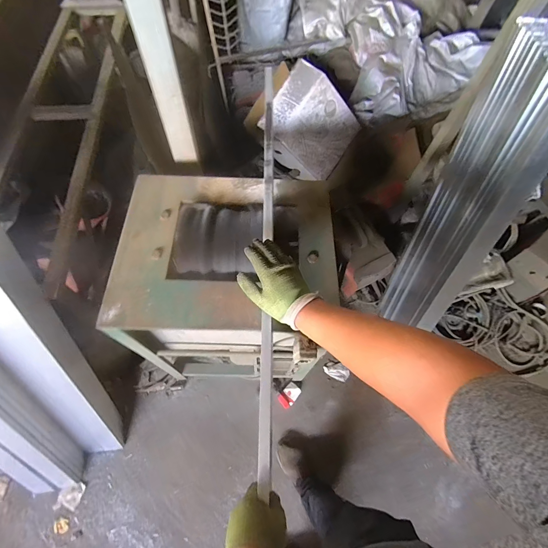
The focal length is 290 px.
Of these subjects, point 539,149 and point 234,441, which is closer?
point 539,149

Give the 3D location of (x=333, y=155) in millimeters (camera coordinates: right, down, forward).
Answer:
(308, -613, 1541)

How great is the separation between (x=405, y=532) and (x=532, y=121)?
3.197ft

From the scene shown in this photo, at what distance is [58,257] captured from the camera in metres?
0.851

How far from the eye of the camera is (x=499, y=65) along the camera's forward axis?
0.816 metres

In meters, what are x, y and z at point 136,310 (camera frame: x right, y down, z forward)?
(-0.330, 0.087, 0.690)

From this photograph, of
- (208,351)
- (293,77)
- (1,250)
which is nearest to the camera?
(1,250)

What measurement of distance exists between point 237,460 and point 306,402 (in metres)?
0.367

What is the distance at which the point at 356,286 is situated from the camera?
135.9 centimetres

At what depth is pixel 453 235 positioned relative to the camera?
996mm

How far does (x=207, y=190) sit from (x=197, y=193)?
29 mm

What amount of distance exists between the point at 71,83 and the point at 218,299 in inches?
61.80

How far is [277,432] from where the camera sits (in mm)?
1225

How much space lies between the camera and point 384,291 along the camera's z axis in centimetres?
148.0

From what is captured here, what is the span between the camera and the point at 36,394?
87.2cm

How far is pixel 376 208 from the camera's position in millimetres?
1437

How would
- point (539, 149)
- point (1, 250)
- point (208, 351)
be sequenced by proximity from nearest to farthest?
point (1, 250) < point (539, 149) < point (208, 351)

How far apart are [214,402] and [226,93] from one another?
1.603 m

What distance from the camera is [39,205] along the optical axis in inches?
44.71

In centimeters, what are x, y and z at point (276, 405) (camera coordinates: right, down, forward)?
(0.9, 57.1, 125.8)

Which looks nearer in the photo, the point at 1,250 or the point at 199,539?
the point at 1,250

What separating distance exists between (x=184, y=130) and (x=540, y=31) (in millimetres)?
915

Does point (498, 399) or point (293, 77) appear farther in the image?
point (293, 77)
